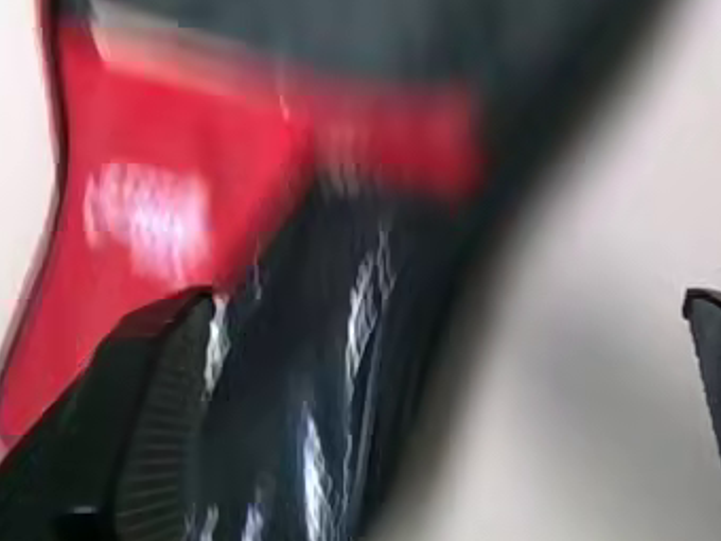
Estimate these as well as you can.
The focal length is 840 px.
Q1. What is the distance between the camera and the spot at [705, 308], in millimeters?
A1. 123 mm

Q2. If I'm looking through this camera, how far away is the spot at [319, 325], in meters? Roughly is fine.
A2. 0.20 m

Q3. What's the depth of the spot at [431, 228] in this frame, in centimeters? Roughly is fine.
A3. 20 cm

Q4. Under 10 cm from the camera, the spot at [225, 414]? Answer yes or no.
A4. no

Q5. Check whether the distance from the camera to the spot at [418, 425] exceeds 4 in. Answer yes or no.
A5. yes

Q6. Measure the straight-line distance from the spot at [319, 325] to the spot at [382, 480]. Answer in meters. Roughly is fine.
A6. 0.04 m

